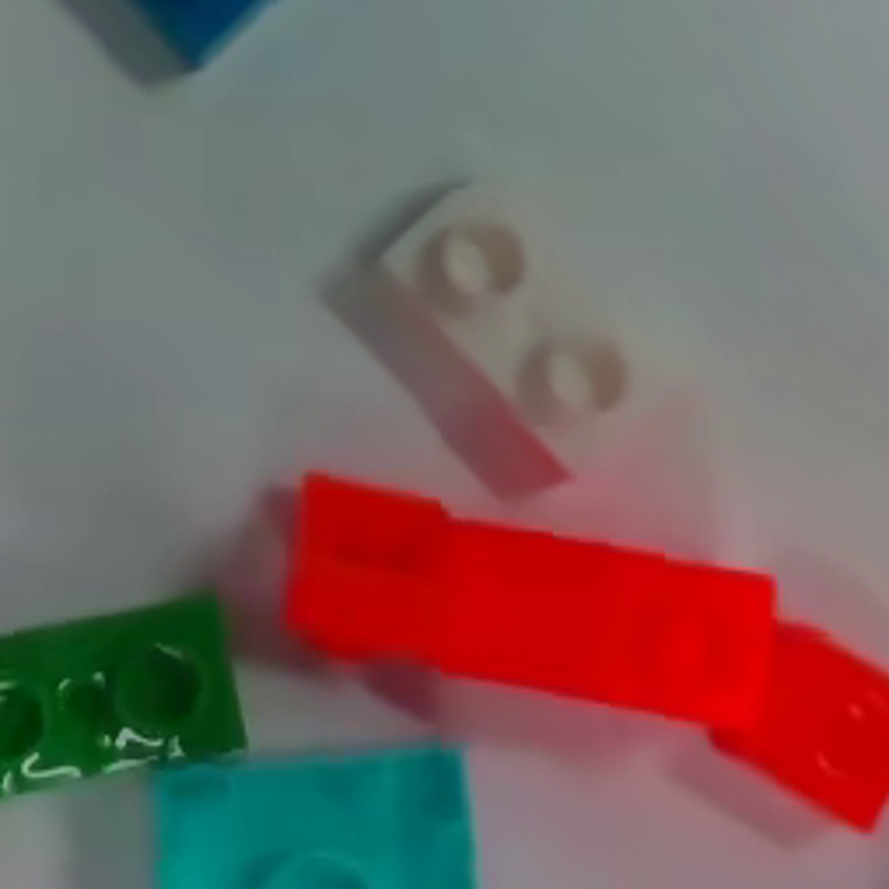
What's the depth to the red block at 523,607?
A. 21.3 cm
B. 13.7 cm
A
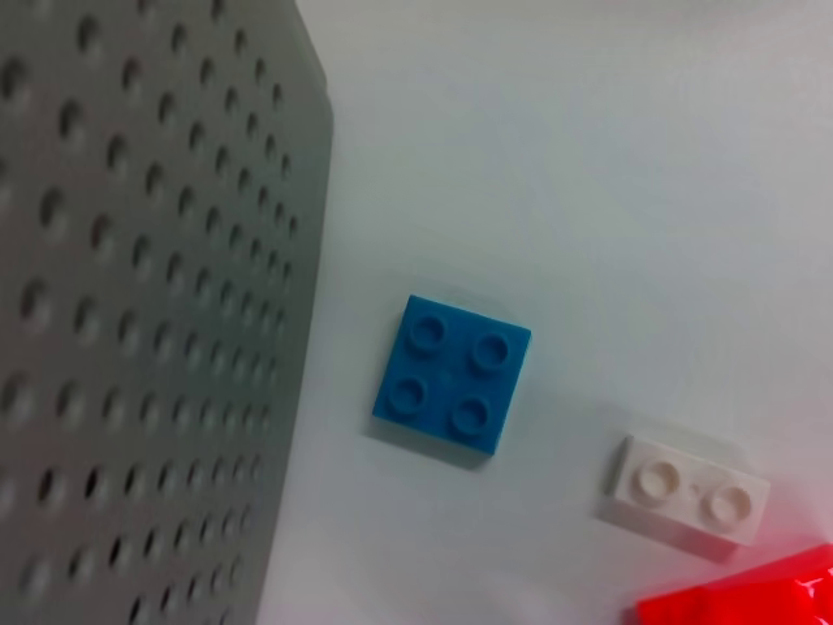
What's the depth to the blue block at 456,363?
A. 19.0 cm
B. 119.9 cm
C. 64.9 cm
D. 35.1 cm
A
